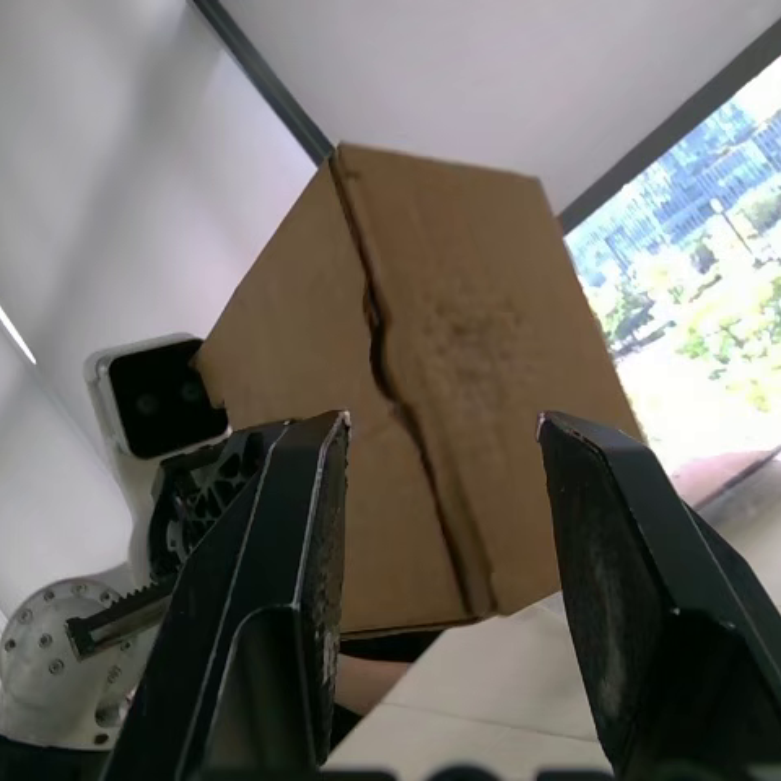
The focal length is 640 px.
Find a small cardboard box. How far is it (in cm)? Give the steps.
Position in the image: (412, 300)
Endpoints: (317, 175), (531, 603)
Size in the image = √((531 - 317)² + (603 - 175)²) = 479 px
Real size ≈ 8.9 cm
Depth = focal length · real size / size in the image = 640 · 8.9 / 479 = 11.9 cm
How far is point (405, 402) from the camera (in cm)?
11.6
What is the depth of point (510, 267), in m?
0.138
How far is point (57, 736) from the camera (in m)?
0.252
